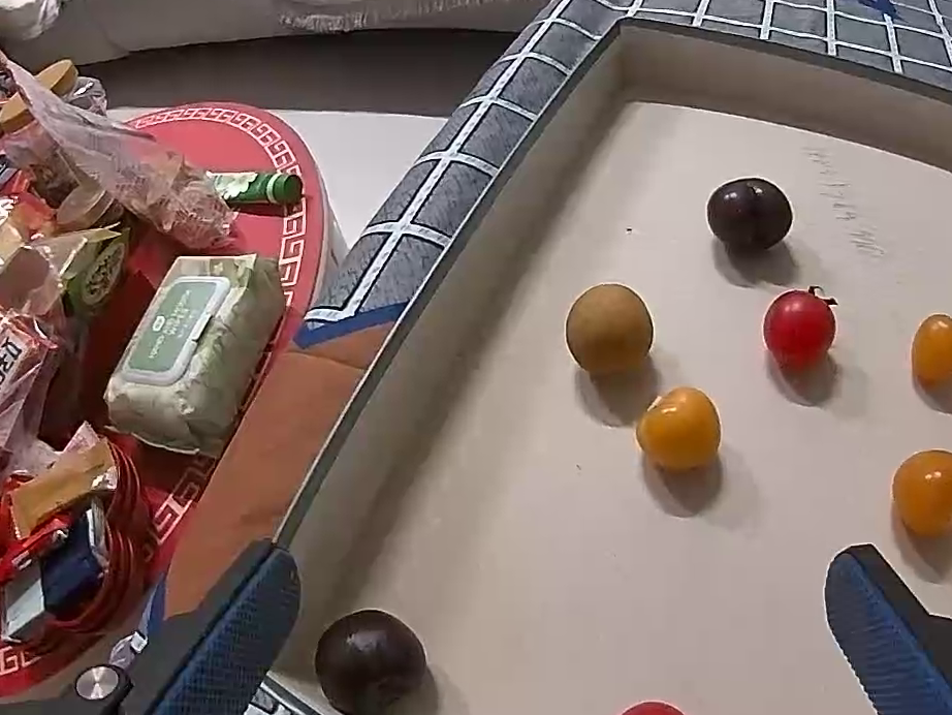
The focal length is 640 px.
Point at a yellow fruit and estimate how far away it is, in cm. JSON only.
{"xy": [676, 434], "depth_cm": 16.3}
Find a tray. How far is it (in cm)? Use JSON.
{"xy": [481, 495], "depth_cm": 17.6}
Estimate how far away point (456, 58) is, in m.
1.274
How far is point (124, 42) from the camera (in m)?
1.373
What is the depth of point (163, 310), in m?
0.415
